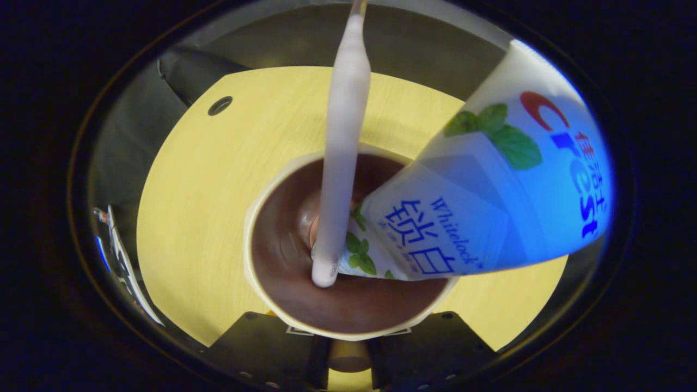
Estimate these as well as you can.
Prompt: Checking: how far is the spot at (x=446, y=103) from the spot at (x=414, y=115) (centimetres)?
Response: 9.3 centimetres

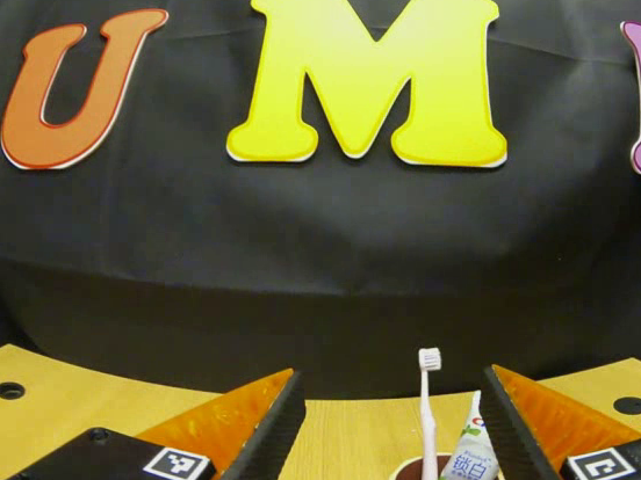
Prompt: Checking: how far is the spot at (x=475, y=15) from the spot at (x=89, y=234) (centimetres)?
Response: 62.1 centimetres

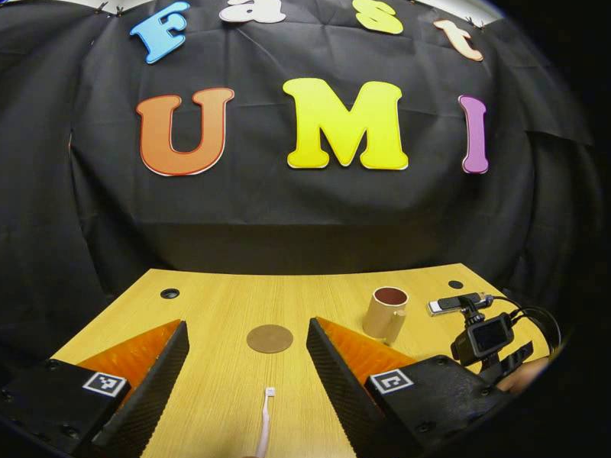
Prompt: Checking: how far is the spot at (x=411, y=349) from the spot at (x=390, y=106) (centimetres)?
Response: 68.4 centimetres

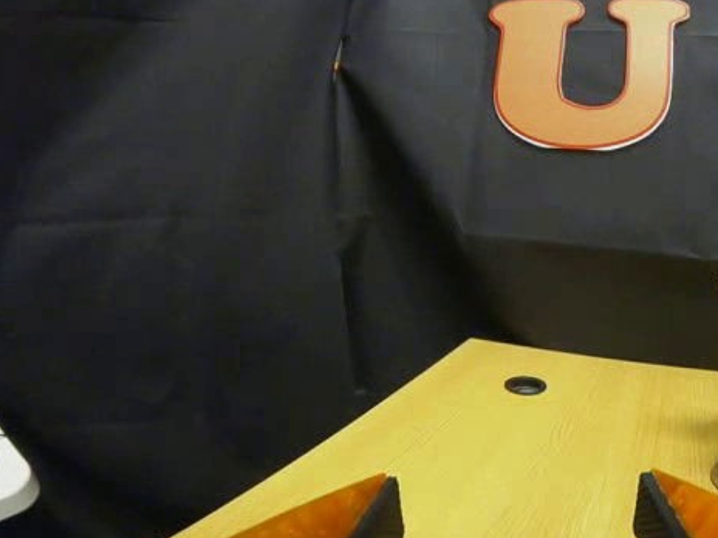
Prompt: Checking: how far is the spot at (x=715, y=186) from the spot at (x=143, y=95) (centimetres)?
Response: 80.0 centimetres

